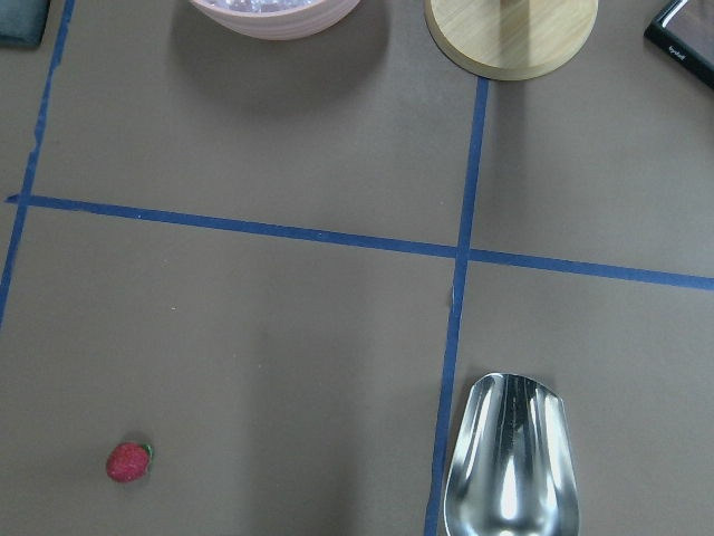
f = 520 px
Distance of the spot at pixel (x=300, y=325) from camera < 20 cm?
No

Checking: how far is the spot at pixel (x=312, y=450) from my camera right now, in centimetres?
42.6

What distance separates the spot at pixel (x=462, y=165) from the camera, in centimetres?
44.6

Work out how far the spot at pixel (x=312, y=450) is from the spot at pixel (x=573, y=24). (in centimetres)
42.5

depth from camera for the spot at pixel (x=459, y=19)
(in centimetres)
45.0

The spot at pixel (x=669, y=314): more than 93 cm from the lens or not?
No

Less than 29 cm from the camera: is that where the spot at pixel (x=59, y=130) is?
No

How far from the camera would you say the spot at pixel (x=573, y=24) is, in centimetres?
44.4

